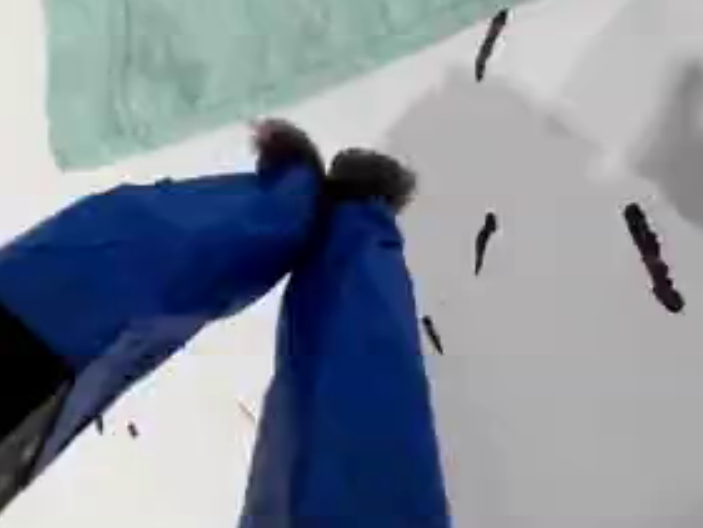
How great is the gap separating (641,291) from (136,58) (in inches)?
3.72

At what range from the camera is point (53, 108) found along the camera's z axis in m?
0.219

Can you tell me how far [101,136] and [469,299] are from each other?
0.076 meters

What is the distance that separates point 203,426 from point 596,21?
0.096m

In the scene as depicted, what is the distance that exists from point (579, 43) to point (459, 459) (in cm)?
6.3

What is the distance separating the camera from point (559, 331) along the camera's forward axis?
17.1 cm

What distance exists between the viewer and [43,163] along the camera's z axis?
223 millimetres

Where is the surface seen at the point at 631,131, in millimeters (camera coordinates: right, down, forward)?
(36, -17, 161)

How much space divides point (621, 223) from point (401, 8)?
1.74 inches

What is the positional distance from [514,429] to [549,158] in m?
0.039

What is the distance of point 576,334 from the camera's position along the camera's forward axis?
169 mm

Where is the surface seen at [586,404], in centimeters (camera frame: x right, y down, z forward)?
(3.2, 1.9, 17.0)

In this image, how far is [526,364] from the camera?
0.572ft

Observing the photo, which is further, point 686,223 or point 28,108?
point 28,108

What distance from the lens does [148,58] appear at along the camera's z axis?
20.5cm

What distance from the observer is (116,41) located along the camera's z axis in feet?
0.685

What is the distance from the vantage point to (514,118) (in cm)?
16.9

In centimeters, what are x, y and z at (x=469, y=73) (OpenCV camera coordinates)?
(1.6, -2.7, 17.2)

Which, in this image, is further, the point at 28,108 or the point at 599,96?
the point at 28,108

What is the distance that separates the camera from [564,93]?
6.49 inches
